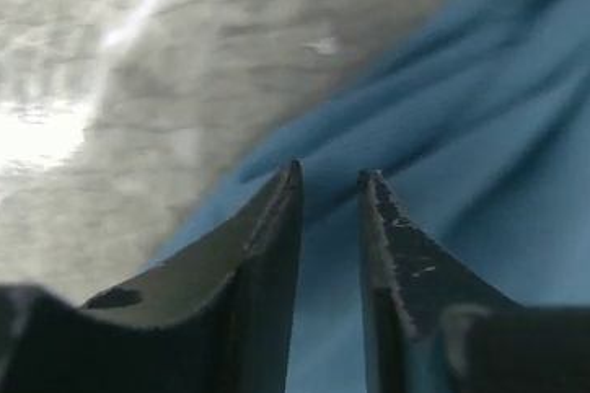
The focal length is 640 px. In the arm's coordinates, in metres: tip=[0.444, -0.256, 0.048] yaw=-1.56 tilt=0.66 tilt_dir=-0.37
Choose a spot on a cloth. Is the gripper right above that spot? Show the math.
Cloth: at (569, 128)
Going straight down, the gripper lands at: (309, 150)
Error right in the image ≈ 0.068 m
Error up in the image ≈ 0.006 m
Image right, in the arm's axes = (cos(yaw), sin(yaw)) = (cos(-1.56), sin(-1.56)) = (0.011, -1.000)
Image up, in the arm's axes = (-sin(yaw), cos(yaw)) = (1.000, 0.011)
Move = error right * image right + error up * image up = 0.068 * (0.011, -1.000) + 0.006 * (1.000, 0.011) = (0.007, -0.068) m
New position = tip + move = (0.444, -0.256) + (0.007, -0.068) = (0.451, -0.324) m
Distance to move = sqrt(0.007^2 + (-0.068)^2) = 0.068 m
Lined up (within 0.02 m)? 0.068 >= 0.02, so no
